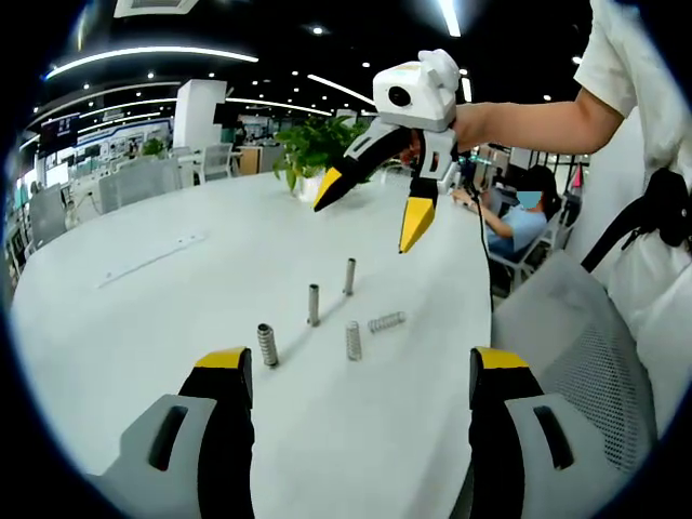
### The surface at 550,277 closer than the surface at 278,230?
Yes

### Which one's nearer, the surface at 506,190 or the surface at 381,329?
surface at 381,329

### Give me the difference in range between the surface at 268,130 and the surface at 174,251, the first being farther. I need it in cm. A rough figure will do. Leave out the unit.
511

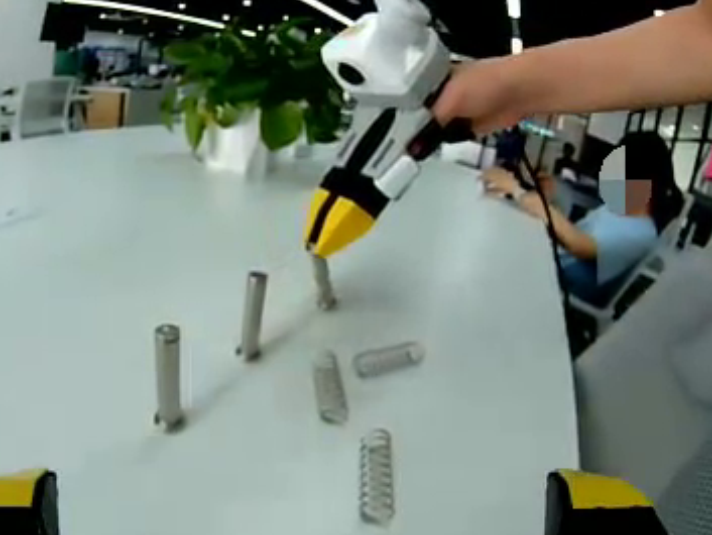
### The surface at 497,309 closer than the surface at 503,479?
No

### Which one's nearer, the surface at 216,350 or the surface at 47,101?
surface at 216,350

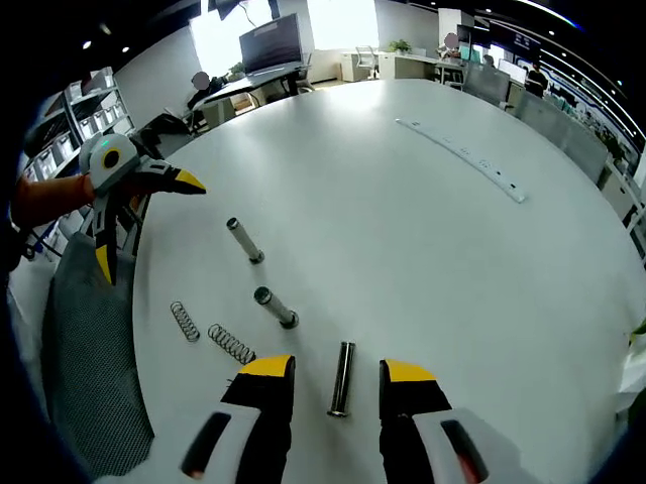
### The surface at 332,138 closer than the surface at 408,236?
No

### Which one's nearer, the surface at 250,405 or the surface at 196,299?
surface at 250,405

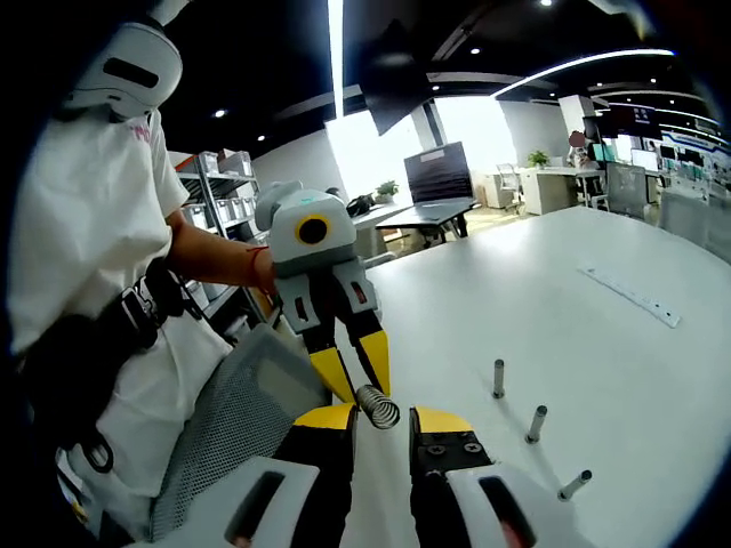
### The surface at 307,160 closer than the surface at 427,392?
No

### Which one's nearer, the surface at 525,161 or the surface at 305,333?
surface at 305,333

